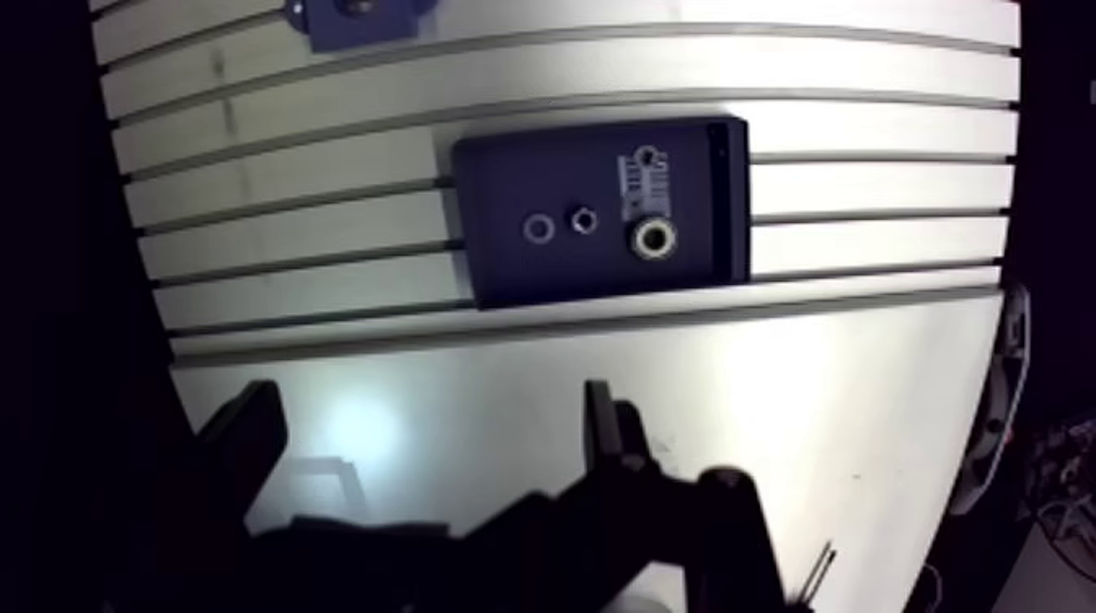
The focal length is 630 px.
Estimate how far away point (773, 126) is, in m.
0.436
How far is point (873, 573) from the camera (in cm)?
63.2
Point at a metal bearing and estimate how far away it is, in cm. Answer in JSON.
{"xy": [656, 232], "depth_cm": 46.4}
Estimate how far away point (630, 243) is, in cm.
46.4
